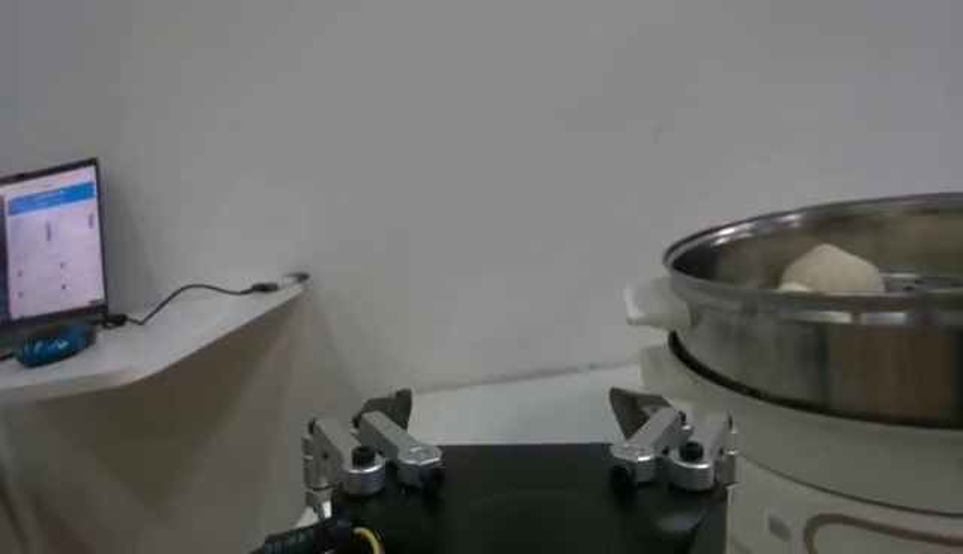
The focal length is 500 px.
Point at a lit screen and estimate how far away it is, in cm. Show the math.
Location: (56, 243)
Opposite edges: (44, 170), (54, 316)
Span in the image = sqrt((54 - 44)**2 + (316 - 170)**2) = 146 px
Physical span ~ 21.8 cm
Distance from the camera = focal length * physical span / span in the image = 500 * 21.8 / 146 = 74.7 cm
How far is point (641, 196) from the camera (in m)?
0.679
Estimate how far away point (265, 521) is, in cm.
87.4
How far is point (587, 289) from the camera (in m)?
0.720
